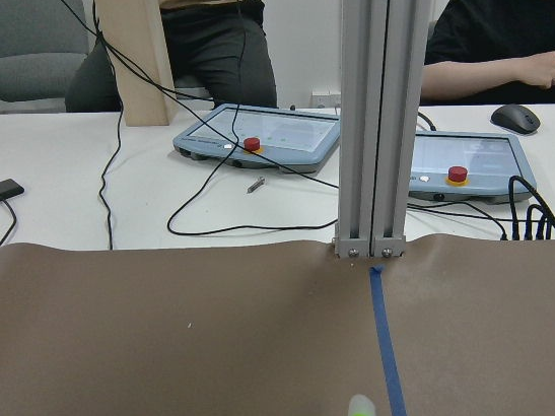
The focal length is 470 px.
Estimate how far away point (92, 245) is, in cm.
67.2
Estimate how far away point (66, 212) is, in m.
0.742
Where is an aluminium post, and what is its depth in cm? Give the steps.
Position in the image: (371, 118)
Edge pixels: (341, 125), (415, 127)
Size in pixels = sqrt((415 - 341)^2 + (127 - 125)^2) = 74 px
Actual size ≈ 6.1 cm
Depth = focal length * actual size / size in pixels = 470 * 6.1 / 74 = 38.7 cm
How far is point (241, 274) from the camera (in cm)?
44.6
